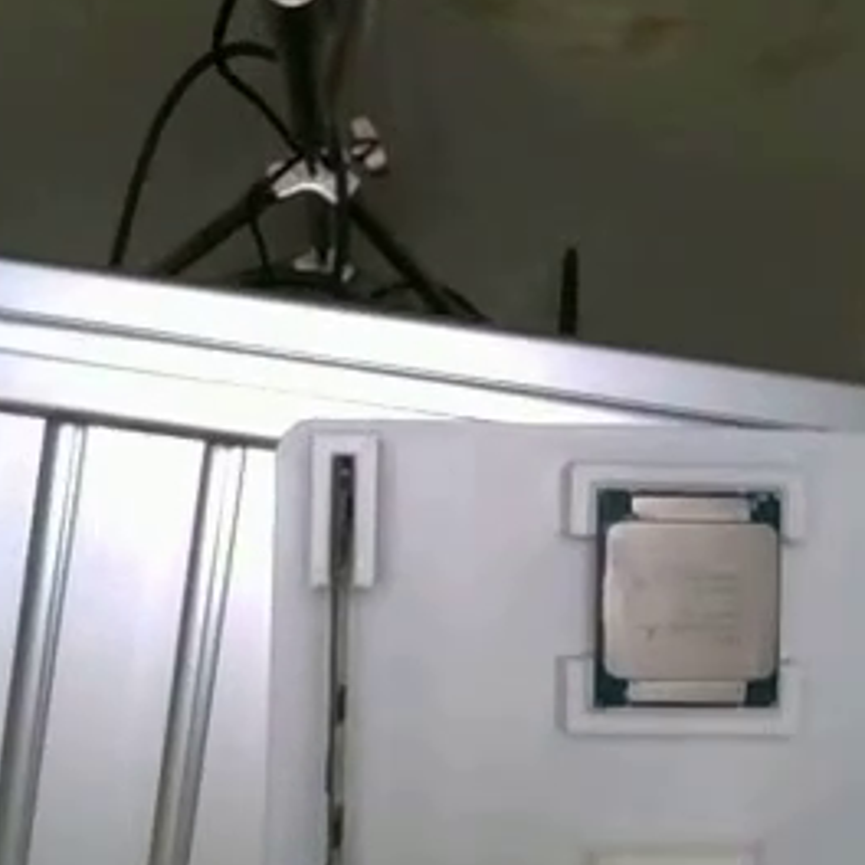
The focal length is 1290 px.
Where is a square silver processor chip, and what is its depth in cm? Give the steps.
Position in the image: (689, 588)
Endpoints: (685, 701), (690, 495)
Size in pixels = sqrt((690 - 685)**2 + (701 - 495)**2) = 206 px
Real size ~ 4.9 cm
Depth = focal length * real size / size in pixels = 1290 * 4.9 / 206 = 30.7 cm
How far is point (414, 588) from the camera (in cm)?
31.5
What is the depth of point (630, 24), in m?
1.209
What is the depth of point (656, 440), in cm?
31.8
